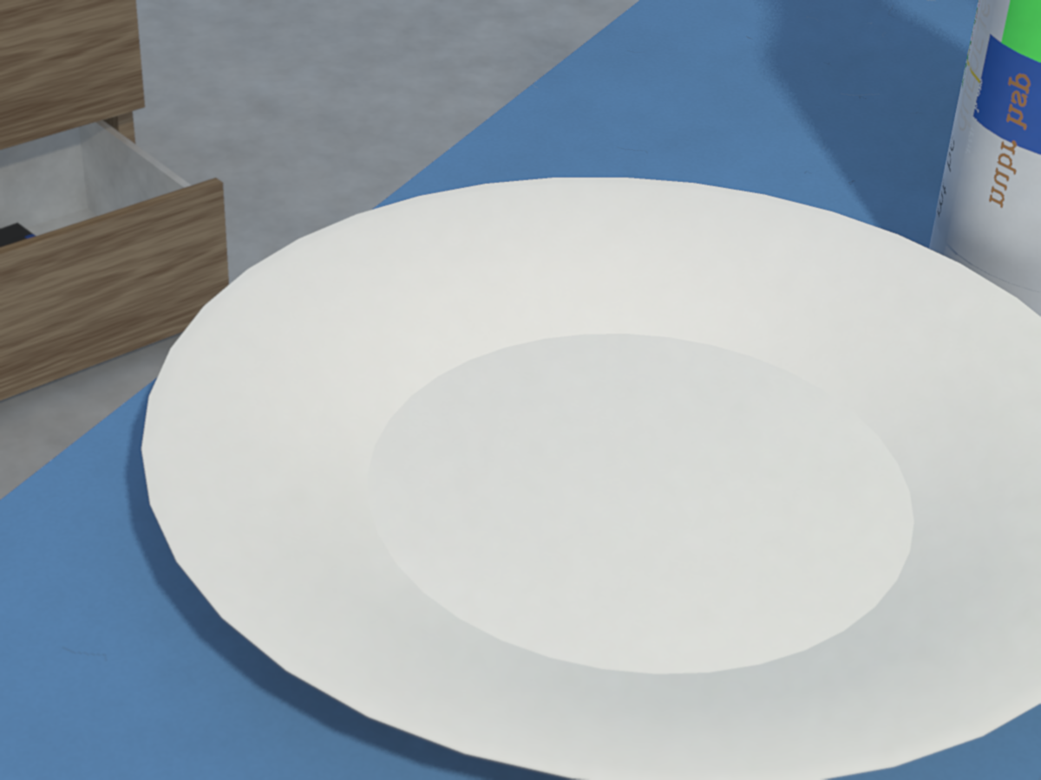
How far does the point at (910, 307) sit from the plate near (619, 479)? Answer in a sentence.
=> They're about 7.2cm apart.
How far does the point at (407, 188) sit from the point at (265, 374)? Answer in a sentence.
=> They're about 9.7cm apart.
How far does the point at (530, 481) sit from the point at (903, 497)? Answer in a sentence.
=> They're about 6.4cm apart.
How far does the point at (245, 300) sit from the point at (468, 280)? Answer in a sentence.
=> They're about 4.6cm apart.
